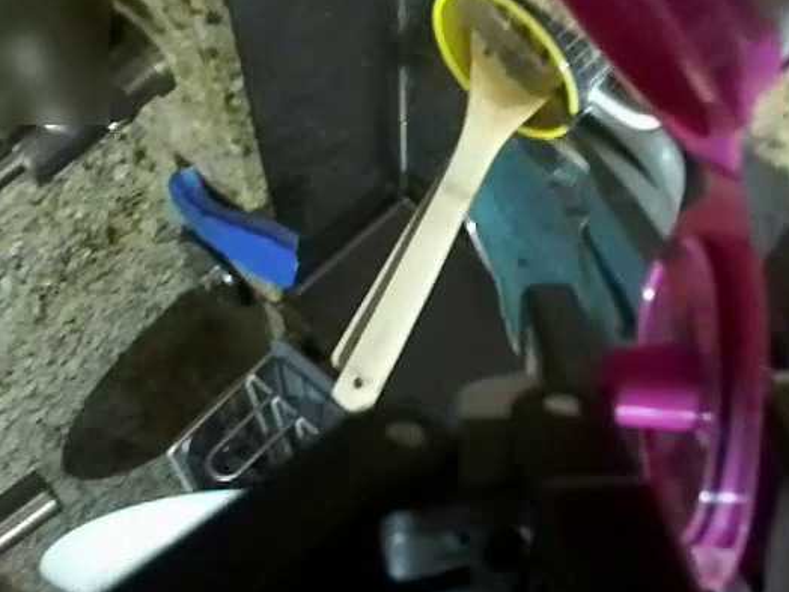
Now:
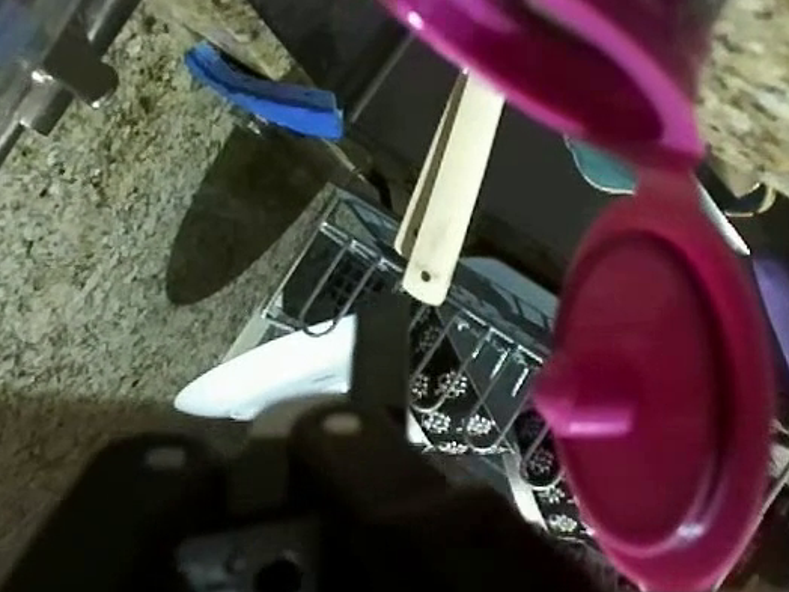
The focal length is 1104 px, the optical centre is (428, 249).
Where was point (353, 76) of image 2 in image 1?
[316, 246]
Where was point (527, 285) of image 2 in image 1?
hidden
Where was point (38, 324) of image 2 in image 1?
out of view
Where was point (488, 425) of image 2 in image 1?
out of view
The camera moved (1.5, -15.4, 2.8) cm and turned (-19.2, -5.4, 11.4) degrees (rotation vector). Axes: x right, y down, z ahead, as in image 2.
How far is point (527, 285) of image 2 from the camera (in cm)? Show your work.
Match in image 1: hidden, so can't triangulate
Estimated depth: about 77.2 cm
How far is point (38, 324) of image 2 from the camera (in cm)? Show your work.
Match in image 1: out of view, so can't triangulate
Estimated depth: about 88.8 cm
